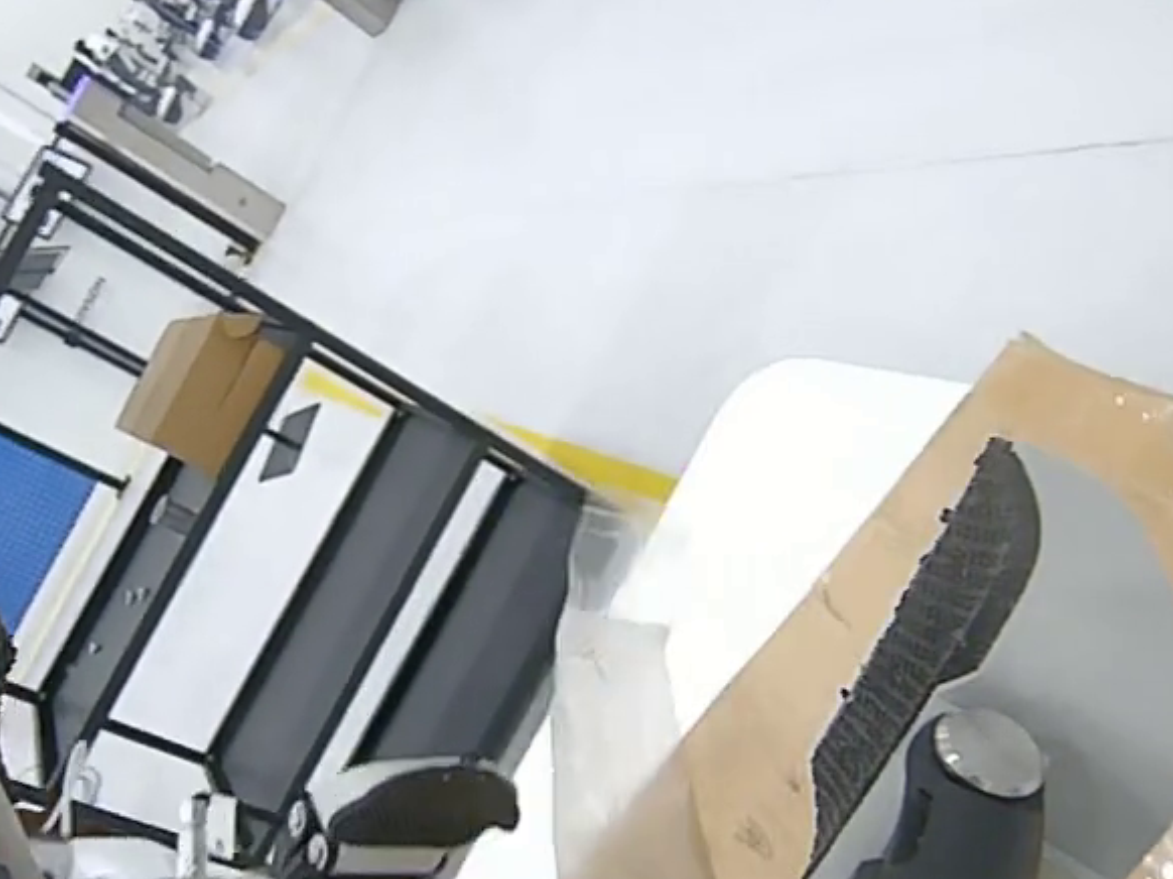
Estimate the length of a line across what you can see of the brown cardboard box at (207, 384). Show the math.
True size: about 21.2 cm
Endpoints: (171, 453), (243, 316)
Size in the image = sqrt((243 - 171)^2 + (453 - 316)^2) = 155 px
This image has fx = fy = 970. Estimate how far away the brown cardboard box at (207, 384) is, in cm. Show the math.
Depth = focal length * true size / size in the image = 970 * 21.2 / 155 = 132.7 cm
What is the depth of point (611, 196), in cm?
216.0
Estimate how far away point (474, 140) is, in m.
2.996
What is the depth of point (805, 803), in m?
0.273
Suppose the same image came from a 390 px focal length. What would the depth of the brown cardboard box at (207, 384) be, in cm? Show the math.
Depth = focal length * true size / size in the image = 390 * 21.2 / 155 = 53.3 cm
